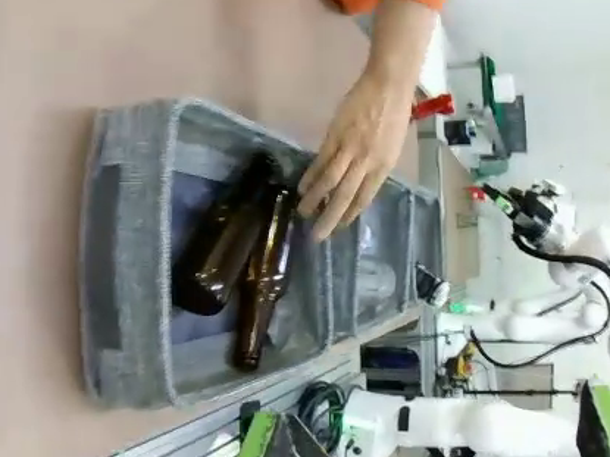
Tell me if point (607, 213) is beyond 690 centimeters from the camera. no
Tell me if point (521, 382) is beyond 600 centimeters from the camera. no
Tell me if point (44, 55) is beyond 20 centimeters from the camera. yes
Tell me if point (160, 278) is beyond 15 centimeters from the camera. yes
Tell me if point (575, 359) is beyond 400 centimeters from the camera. no
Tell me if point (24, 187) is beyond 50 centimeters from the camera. no
